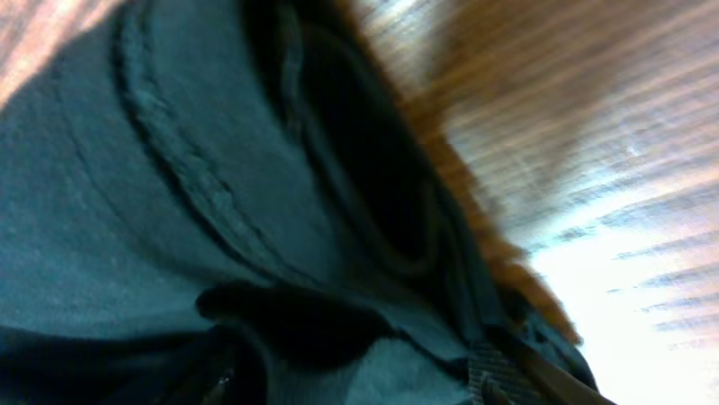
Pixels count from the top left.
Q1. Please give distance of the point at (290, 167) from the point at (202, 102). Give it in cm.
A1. around 2.0 cm

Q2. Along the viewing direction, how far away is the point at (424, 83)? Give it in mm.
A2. around 65 mm

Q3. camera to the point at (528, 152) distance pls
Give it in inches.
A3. around 2.7 in

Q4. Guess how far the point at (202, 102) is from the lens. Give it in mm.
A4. around 69 mm

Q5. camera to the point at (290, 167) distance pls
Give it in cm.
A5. around 7.5 cm

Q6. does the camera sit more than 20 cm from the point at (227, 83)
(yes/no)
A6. no

